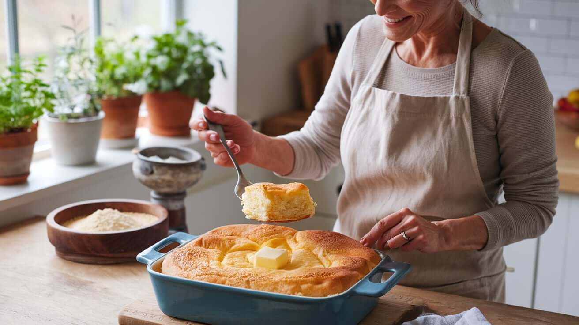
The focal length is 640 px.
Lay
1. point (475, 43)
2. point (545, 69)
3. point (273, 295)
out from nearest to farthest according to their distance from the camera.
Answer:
point (273, 295), point (475, 43), point (545, 69)

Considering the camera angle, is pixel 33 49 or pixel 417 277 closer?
pixel 417 277

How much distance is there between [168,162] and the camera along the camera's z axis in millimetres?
1727

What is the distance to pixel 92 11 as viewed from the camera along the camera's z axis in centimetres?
244

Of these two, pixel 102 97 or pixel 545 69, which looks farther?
pixel 545 69

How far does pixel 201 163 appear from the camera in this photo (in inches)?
70.6

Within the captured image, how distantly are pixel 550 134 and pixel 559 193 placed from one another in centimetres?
105

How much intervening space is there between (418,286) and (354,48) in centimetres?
61

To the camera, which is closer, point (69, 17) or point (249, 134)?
point (249, 134)

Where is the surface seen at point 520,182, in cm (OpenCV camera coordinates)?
(52, 4, 144)

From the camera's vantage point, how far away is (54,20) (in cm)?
226

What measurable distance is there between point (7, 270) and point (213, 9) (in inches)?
62.0

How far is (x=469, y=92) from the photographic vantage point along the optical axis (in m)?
1.45

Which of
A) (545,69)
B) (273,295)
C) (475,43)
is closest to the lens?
(273,295)

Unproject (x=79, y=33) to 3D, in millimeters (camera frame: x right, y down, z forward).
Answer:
(-694, -425, 2127)

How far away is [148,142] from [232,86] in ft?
1.51

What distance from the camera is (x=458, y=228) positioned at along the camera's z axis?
1.37m

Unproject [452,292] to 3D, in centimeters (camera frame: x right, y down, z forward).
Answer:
(39, 31, 154)

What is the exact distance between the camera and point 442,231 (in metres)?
1.35

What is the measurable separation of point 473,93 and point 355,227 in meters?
0.43

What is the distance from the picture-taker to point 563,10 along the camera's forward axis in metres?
2.98

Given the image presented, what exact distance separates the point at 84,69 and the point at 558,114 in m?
2.02

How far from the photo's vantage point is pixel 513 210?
4.71ft
